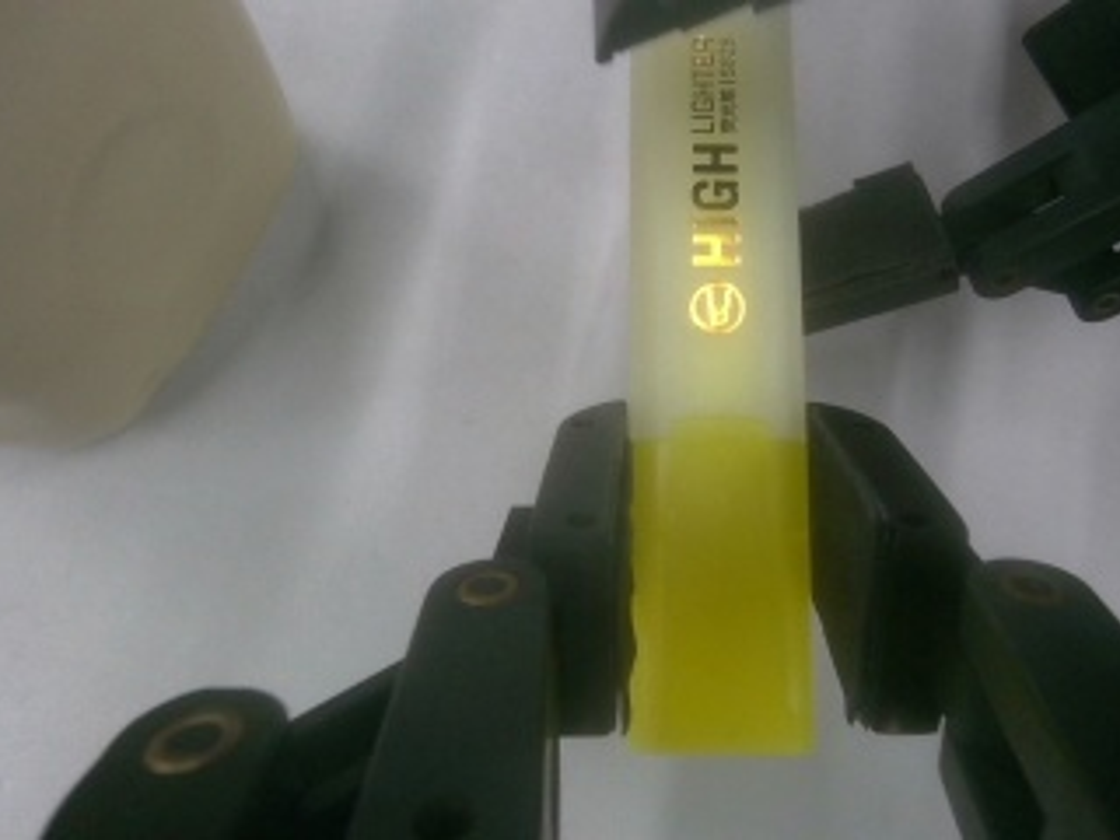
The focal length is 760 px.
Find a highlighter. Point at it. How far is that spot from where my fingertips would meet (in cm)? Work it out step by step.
Where the fingertips would meet: at (709, 470), depth ≈ 11.4 cm
Highlighter: at (722, 666), depth ≈ 8.0 cm
Forward = object depth - fingertip depth = 8.0 - 11.4 = -3.4 cm
Right of the fingertips ≈ -0.1 cm
Down from the fingertips ≈ 1.9 cm
Straight-line distance = √(forward² + right² + down²) = √((-3.4)² + (-0.1)² + 1.9²) = 3.9 cm
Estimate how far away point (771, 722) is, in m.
0.080
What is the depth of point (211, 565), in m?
0.139
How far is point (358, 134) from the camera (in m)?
0.160
